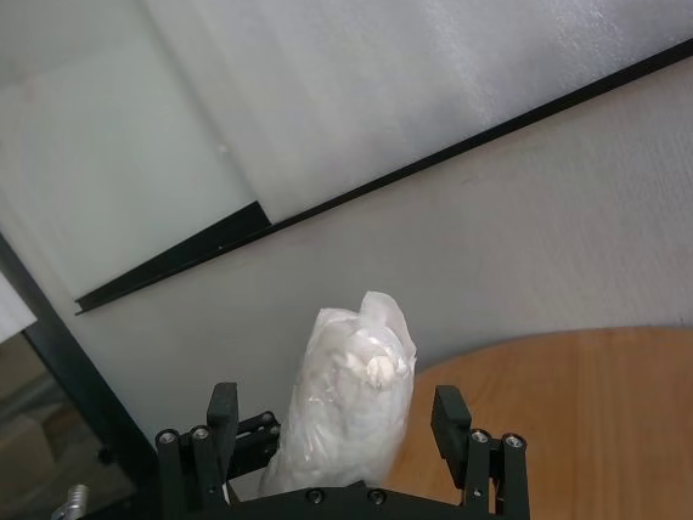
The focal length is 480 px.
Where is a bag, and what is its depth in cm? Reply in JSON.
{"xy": [348, 396], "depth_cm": 17.2}
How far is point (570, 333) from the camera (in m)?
0.53
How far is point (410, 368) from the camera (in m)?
0.17
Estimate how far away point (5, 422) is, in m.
2.53
